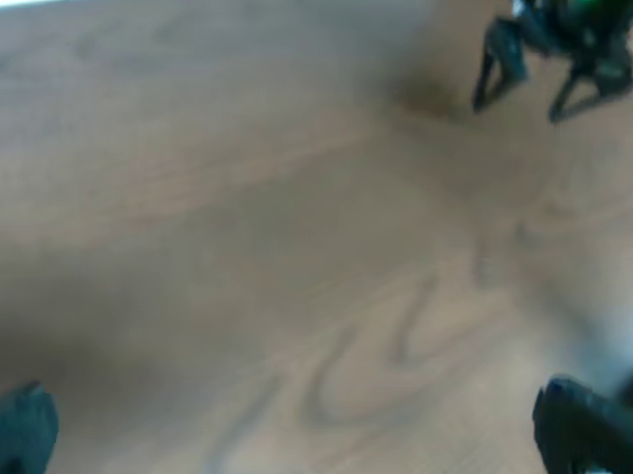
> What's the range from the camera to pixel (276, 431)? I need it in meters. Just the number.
0.387
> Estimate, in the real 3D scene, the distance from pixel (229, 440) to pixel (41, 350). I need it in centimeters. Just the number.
15.5
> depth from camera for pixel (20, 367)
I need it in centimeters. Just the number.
35.8
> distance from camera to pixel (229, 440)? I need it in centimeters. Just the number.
37.3
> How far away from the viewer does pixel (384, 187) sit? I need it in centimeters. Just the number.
56.7
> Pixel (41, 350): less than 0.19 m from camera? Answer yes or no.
No.
